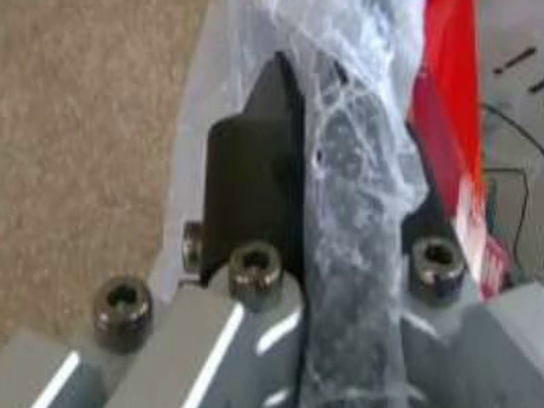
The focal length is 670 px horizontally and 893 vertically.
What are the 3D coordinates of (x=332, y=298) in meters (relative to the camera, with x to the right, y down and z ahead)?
(0.009, 0.011, 0.104)

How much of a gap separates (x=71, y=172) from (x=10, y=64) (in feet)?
0.301

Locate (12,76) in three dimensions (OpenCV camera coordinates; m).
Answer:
(-0.214, -0.079, 0.531)

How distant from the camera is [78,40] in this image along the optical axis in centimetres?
55.3

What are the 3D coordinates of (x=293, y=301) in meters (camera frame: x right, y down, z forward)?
(0.003, 0.011, 0.102)

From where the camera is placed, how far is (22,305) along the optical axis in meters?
0.477

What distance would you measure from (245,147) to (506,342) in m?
0.050

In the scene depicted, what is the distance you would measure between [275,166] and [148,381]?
0.139 ft

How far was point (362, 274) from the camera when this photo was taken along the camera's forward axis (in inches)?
4.11

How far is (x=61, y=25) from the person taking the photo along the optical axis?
55.4cm

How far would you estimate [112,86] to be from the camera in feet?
1.792

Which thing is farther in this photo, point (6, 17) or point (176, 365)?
point (6, 17)

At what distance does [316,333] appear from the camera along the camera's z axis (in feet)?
0.343

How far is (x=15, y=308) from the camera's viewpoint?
0.475 m

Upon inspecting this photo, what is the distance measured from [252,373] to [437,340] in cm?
2.7

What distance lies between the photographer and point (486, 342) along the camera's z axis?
91 mm

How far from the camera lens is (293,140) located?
0.386 feet

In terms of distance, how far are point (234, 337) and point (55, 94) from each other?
484mm

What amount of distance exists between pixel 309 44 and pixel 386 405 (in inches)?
1.77
